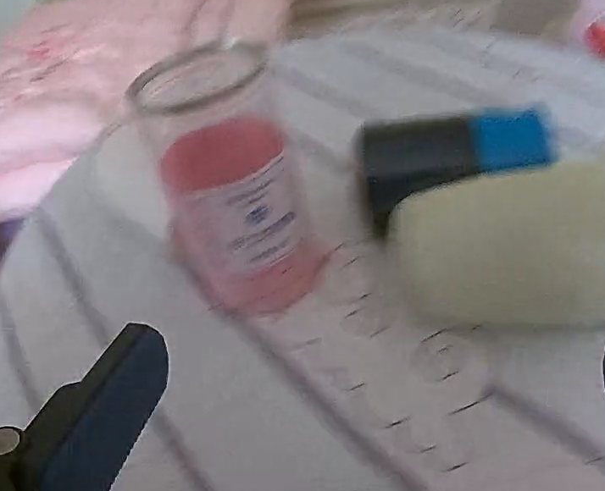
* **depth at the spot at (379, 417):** 22.8 cm
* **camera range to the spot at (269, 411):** 24.1 cm
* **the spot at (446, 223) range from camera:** 22.8 cm
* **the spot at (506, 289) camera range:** 22.5 cm
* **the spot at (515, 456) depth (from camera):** 19.8 cm
